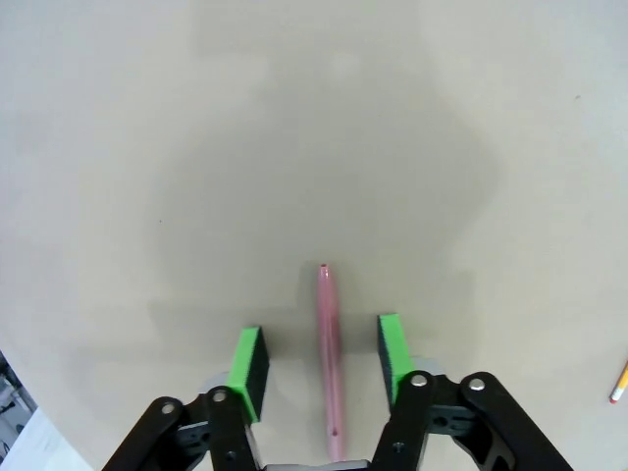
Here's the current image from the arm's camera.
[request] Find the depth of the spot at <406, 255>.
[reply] 0.139 m
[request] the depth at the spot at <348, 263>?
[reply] 0.142 m
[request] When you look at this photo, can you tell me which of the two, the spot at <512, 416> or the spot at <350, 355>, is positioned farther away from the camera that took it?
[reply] The spot at <350, 355>
